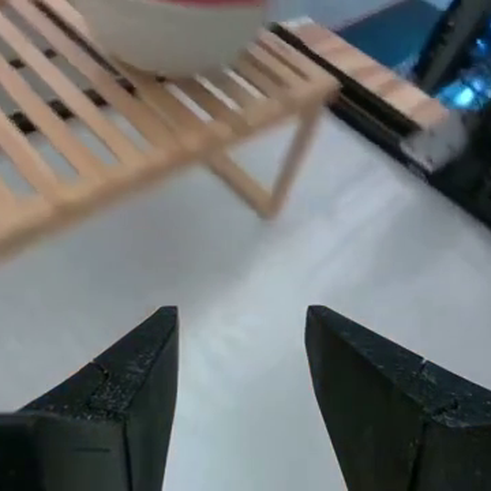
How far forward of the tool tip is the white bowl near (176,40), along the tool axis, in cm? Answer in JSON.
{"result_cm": 20.5}
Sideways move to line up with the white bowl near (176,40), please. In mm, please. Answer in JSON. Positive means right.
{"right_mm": -27}
